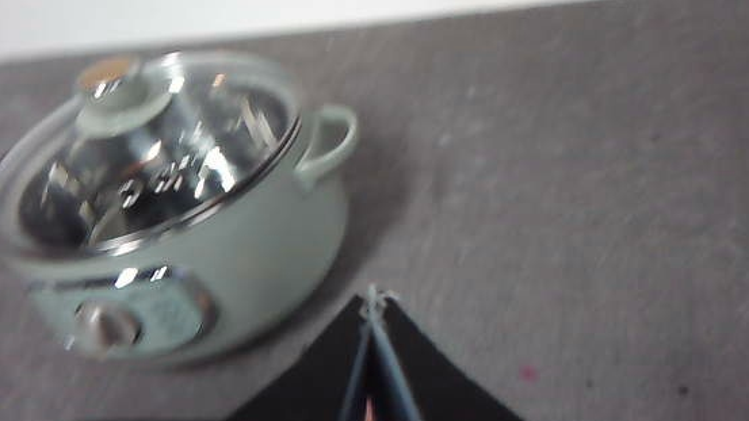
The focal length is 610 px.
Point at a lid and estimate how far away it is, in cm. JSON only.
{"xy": [127, 152], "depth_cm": 51.7}
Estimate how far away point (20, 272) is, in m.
0.395
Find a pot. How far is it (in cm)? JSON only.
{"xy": [137, 238], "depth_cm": 36.1}
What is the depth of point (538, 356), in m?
0.397
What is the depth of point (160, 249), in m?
0.363
